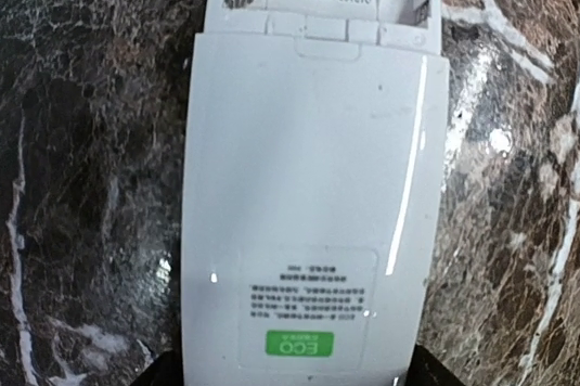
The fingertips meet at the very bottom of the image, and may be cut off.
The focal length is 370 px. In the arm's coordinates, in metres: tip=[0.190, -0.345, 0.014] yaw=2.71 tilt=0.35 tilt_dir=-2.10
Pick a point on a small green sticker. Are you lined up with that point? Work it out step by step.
Small green sticker: pixel (293, 344)
Where the gripper would land: (294, 369)
Gap right in the picture ~ -0.001 m
Gap up in the picture ~ 0.017 m
Picture right, in the arm's axes = (cos(yaw), sin(yaw)) = (cos(2.71), sin(2.71)) = (-0.908, 0.418)
Picture up, in the arm's axes = (-sin(yaw), cos(yaw)) = (-0.418, -0.908)
Move = gap right * picture right + gap up * picture up = -0.001 * (-0.908, 0.418) + 0.017 * (-0.418, -0.908) = (-0.006, -0.016) m
Target = tip + move = (0.190, -0.345) + (-0.006, -0.016) = (0.184, -0.361) m
Length of the move = sqrt((-0.006)**2 + (-0.016)**2) = 0.017 m
Lined up (within 0.02 m)? 0.017 < 0.02, so yes
